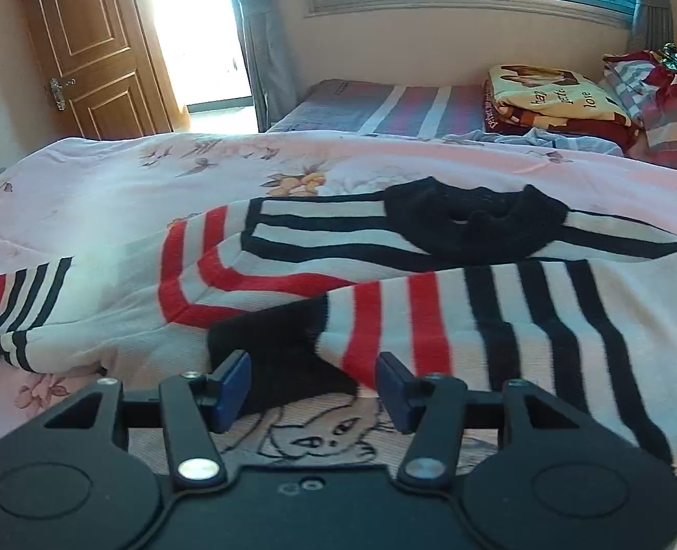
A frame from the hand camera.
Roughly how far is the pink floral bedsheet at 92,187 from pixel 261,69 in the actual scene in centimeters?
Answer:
around 150.7 cm
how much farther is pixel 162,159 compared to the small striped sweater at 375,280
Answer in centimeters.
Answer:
around 25.1 cm
